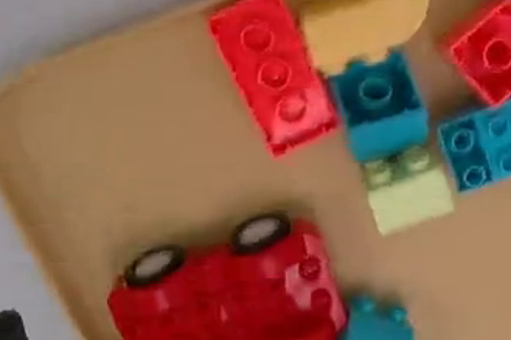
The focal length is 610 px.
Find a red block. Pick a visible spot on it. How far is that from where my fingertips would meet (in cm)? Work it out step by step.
Where the fingertips would meet: pixel (327, 339), depth ≈ 9.5 cm
Red block: pixel (260, 42), depth ≈ 24.7 cm
Ahead = object depth - fingertip depth = 24.7 - 9.5 = 15.2 cm
Right of the fingertips ≈ -2.6 cm
Down from the fingertips ≈ -6.6 cm
Distance = √(ahead² + right² + down²) = √(15.2² + (-2.6)² + (-6.6)²) = 16.8 cm
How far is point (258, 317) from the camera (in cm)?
26.1
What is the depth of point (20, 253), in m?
0.28
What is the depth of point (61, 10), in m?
0.25
